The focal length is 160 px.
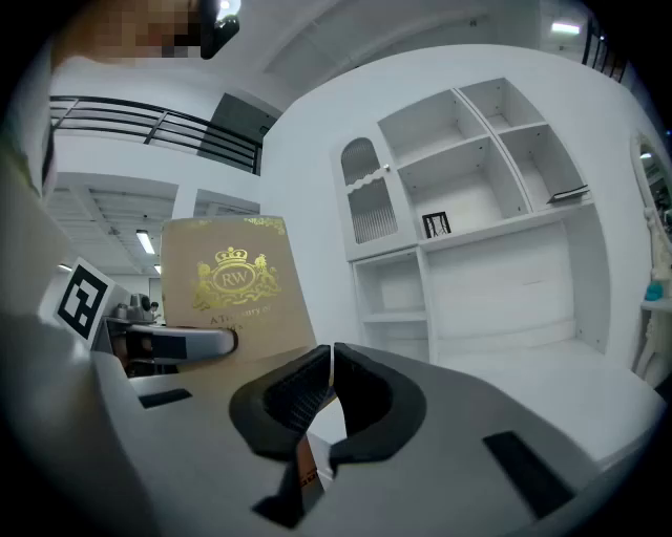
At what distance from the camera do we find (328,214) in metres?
1.132

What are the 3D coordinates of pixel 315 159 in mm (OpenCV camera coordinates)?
(-182, -957, 1274)

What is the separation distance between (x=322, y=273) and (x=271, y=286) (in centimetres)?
94.4

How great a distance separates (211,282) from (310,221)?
45.91 inches

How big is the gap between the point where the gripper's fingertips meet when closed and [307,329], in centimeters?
8.6

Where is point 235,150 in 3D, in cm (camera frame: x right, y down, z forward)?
(-159.2, -183.8, 195.0)

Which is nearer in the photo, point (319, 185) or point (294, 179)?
point (319, 185)

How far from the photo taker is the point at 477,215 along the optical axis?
22.08 inches

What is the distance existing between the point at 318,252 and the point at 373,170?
2.267 feet

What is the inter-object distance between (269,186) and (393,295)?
1.890 m

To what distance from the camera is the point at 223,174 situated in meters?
1.621

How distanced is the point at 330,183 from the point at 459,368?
140.7 cm

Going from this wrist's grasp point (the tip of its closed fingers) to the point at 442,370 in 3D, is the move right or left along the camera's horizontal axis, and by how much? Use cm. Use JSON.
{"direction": "right", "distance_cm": 5.9}

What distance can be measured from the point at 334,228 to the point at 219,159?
2.253m

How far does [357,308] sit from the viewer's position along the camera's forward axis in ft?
2.134

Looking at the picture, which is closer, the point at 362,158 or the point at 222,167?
the point at 362,158

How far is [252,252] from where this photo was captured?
178 millimetres

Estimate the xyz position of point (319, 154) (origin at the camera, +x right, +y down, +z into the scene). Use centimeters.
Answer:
(-14.3, -99.1, 124.4)

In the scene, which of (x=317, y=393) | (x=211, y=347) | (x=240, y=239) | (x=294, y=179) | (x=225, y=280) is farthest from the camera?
(x=294, y=179)

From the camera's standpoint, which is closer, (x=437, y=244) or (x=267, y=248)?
(x=267, y=248)

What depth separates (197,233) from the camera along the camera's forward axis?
14.8 centimetres

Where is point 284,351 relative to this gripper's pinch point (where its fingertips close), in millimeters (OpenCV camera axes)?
(-51, 44, 55)

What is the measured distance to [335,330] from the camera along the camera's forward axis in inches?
39.90

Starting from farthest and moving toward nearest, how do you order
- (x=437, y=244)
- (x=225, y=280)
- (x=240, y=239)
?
(x=437, y=244), (x=240, y=239), (x=225, y=280)

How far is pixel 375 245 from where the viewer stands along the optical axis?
23.79 inches

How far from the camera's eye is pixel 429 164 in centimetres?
52.4

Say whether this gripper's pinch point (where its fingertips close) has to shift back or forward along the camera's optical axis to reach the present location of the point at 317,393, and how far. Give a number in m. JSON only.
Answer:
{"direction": "back", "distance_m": 0.020}
